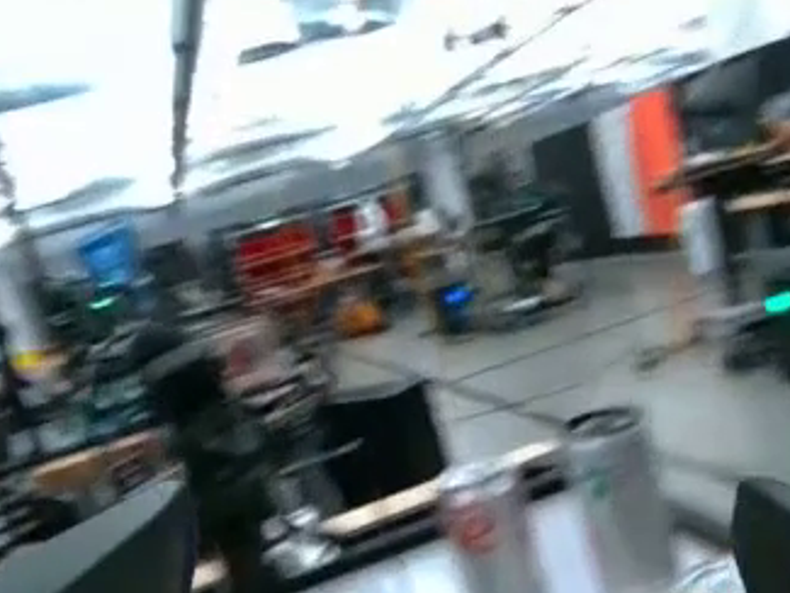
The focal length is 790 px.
Straight-line distance, gripper fingertips to the tall can located at <608, 450>? Answer in centimetres. Roughly is fine. Just the number.
42
